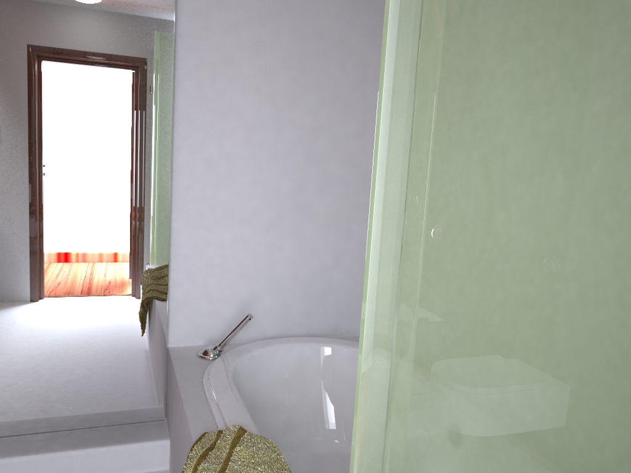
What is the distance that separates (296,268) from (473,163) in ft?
6.67

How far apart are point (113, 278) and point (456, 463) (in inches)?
76.6

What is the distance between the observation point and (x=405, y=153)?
1.85ft

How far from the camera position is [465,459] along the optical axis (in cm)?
47

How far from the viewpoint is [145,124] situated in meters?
2.14

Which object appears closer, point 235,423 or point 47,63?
point 235,423

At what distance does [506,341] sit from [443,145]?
0.19 metres

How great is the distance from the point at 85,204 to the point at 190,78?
2.11 feet

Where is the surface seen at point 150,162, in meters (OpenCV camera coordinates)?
(-0.66, -0.29, 2.17)

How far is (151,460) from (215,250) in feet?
2.90

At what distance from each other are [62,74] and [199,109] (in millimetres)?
511

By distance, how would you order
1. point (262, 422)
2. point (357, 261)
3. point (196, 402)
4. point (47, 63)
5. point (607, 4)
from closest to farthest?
point (607, 4), point (196, 402), point (47, 63), point (262, 422), point (357, 261)

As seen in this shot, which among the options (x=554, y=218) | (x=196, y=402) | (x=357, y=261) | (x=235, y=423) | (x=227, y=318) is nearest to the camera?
(x=554, y=218)

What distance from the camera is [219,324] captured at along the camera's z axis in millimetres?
2388

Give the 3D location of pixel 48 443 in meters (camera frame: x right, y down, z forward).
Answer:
(-1.04, 0.80, 2.12)

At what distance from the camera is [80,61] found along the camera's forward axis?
203cm

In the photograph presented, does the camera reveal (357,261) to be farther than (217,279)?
Yes

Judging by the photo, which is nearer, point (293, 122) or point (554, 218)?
point (554, 218)

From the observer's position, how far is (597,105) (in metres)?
0.34

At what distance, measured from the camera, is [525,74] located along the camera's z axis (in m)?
0.40

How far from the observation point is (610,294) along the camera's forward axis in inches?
13.0

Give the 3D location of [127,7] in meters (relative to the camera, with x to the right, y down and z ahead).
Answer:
(-0.70, -0.86, 2.05)

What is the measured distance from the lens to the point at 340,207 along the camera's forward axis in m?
2.50
